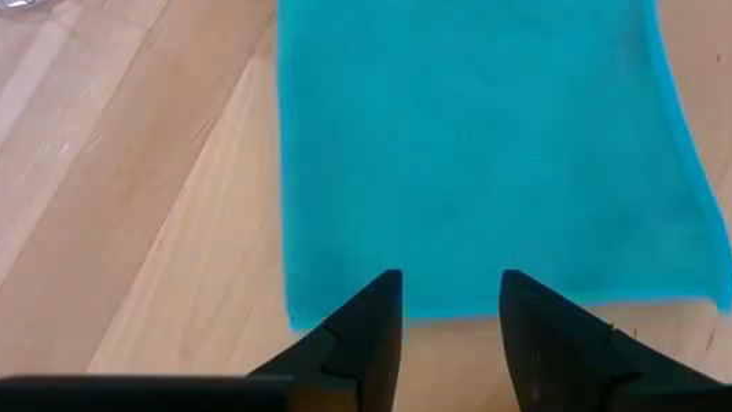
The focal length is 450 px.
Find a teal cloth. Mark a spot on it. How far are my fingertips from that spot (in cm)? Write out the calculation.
Where the fingertips would meet: at (454, 294), depth ≈ 11.0 cm
Teal cloth: at (489, 155), depth ≈ 16.6 cm
Ahead = object depth - fingertip depth = 16.6 - 11.0 = 5.6 cm
Right of the fingertips ≈ 1.8 cm
Down from the fingertips ≈ -4.2 cm
Distance = √(ahead² + right² + down²) = √(5.6² + 1.8² + (-4.2)²) = 7.2 cm
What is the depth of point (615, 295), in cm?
15.3
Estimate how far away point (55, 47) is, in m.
0.188
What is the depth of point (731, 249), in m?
0.154
